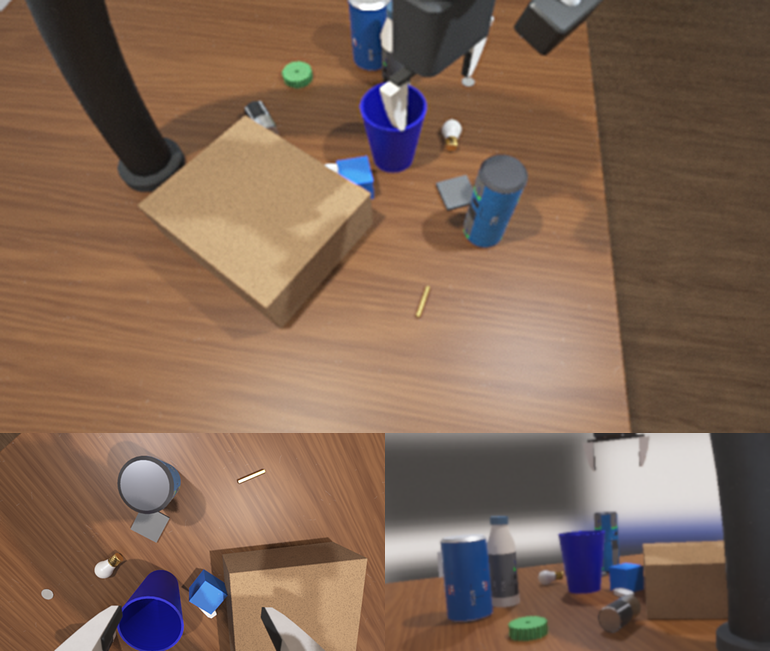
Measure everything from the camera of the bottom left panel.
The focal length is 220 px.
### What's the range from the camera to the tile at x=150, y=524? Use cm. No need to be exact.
~34 centimetres

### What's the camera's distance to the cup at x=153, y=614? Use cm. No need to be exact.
~35 centimetres

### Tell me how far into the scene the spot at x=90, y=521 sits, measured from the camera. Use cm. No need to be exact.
~35 centimetres

